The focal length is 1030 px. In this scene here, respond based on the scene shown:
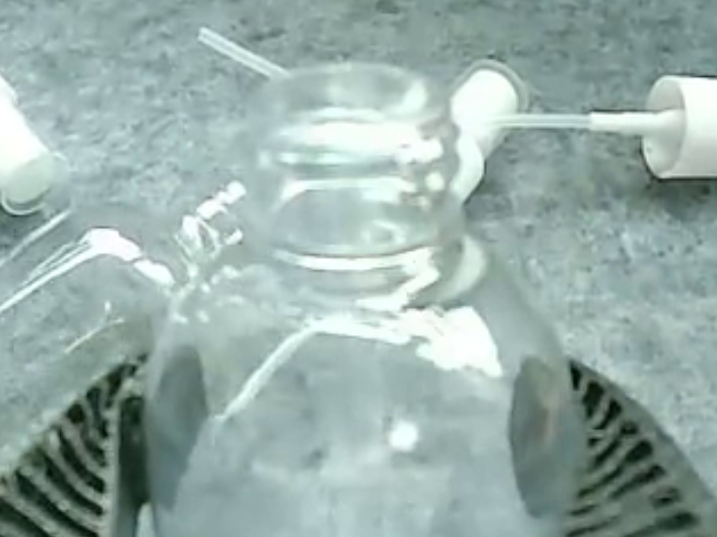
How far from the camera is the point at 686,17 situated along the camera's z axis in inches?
10.73

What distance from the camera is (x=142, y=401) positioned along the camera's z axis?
0.11 meters

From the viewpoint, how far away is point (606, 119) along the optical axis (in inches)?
9.14

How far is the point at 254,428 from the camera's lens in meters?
0.10

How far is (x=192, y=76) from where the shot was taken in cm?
26.0

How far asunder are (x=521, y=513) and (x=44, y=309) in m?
0.14

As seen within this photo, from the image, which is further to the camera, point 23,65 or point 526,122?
point 23,65

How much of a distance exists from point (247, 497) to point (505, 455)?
0.03m

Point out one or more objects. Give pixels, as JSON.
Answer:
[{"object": "open bottle", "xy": [352, 309]}]

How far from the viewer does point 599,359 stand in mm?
216

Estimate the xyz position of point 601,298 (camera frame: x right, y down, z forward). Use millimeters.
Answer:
(52, 6, 224)

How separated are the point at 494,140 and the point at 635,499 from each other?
14.0 centimetres

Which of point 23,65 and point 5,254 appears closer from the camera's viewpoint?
point 5,254

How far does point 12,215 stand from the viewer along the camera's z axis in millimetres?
234

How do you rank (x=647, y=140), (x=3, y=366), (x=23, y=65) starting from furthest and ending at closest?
(x=23, y=65) > (x=647, y=140) > (x=3, y=366)

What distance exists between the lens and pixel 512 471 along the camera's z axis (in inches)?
4.14

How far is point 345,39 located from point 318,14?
0.01 metres

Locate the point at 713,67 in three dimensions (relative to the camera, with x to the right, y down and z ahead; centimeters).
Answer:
(9.1, -5.1, 26.3)
